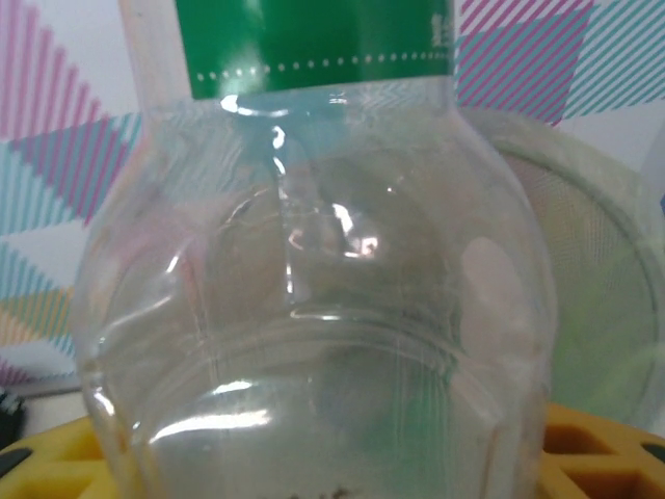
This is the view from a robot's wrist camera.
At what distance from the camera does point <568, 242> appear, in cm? 27.5 cm.
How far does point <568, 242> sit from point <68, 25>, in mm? 356 mm.
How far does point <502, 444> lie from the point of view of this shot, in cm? 6.5 cm.
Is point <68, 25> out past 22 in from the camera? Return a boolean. False
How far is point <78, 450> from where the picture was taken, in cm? 6.4 cm.
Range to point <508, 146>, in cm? 28.4 cm.
